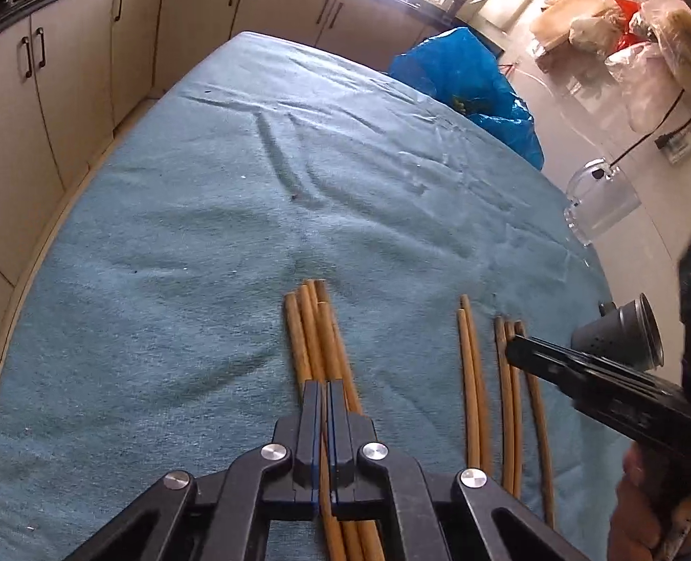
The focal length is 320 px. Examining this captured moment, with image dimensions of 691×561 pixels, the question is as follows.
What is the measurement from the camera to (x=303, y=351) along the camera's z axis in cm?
14.8

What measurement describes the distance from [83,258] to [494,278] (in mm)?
296

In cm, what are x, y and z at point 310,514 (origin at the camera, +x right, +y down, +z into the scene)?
(-0.8, 5.8, 6.2)

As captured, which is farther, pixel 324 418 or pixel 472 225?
pixel 472 225

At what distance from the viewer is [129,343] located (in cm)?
11.6

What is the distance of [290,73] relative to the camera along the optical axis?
29.2 centimetres

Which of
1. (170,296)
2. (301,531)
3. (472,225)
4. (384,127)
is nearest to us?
(301,531)

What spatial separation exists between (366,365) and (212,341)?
80mm

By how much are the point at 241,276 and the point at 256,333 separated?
0.03m

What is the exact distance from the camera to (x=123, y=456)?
9.1 centimetres

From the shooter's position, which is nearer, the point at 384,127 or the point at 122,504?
the point at 122,504

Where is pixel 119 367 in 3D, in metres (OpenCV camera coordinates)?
(-0.099, 0.037, 0.109)

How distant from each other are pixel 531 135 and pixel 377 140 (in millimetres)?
468

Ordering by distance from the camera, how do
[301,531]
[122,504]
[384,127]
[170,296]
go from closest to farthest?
[122,504]
[301,531]
[170,296]
[384,127]

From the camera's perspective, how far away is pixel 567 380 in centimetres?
12.3

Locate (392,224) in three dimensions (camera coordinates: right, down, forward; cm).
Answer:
(3.4, -4.1, 22.5)

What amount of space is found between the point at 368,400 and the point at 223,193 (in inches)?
5.76

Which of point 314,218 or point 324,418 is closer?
point 324,418

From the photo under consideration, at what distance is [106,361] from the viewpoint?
10.7 centimetres

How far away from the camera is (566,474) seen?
190mm

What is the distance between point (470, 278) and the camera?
237 millimetres

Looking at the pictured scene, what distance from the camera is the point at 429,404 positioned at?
16.7cm

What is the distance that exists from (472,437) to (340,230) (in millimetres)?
156
